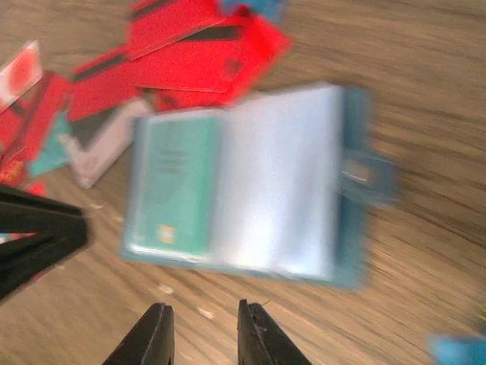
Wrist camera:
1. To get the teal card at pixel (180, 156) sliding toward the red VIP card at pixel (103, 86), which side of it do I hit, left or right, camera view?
Right.
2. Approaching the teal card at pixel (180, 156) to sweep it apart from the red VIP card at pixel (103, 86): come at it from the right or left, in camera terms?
Left.
